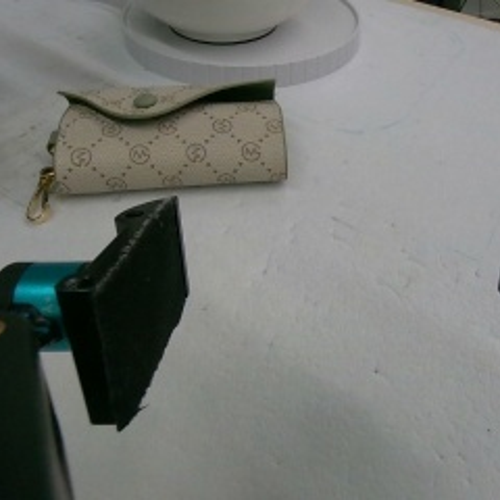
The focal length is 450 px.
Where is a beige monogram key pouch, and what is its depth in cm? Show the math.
Location: (153, 138)
Edge pixels: (53, 155), (282, 118)
Span in pixels = sqrt((282 - 53)**2 + (155 - 118)**2) = 232 px
Actual span ~ 10.0 cm
Distance from the camera = focal length * actual span / span in pixels = 450 * 10.0 / 232 = 19.4 cm
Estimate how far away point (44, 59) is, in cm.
28.9
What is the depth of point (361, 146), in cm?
24.2
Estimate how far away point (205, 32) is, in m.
0.275
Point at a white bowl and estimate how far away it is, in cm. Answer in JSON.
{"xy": [215, 21], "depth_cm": 26.3}
